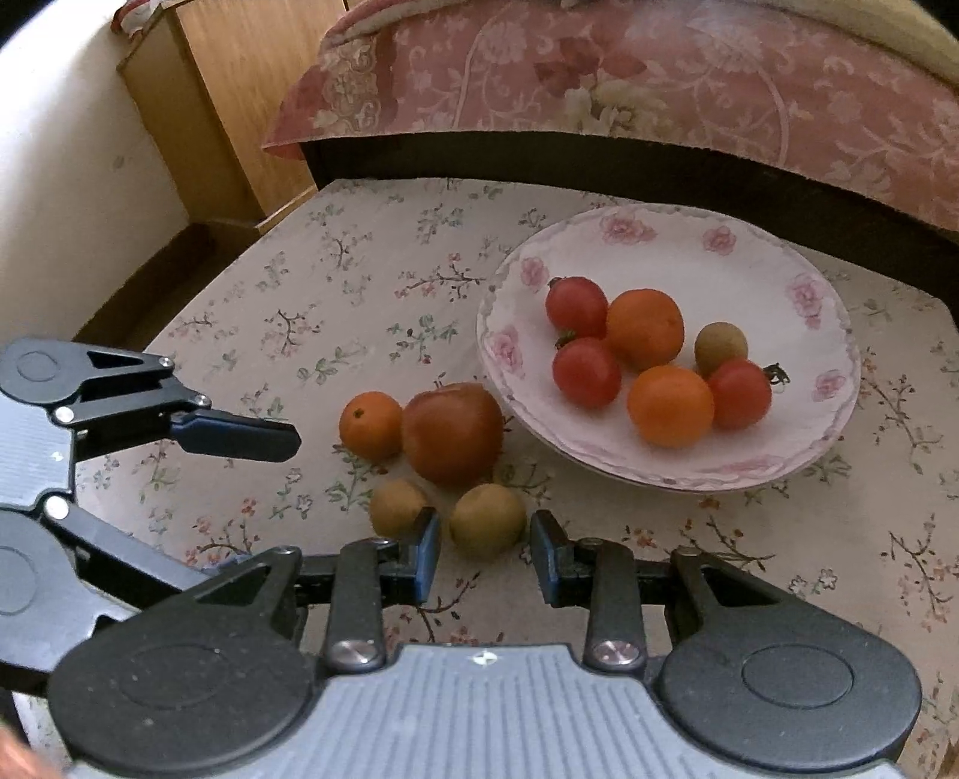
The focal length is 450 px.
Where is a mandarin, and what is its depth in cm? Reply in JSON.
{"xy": [370, 424], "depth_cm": 19.4}
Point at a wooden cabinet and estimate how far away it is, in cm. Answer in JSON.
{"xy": [239, 108], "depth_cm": 56.8}
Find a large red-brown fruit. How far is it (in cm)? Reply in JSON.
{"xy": [453, 432], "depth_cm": 16.9}
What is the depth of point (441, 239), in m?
0.308
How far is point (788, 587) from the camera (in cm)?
13.4
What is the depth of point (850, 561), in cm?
13.0
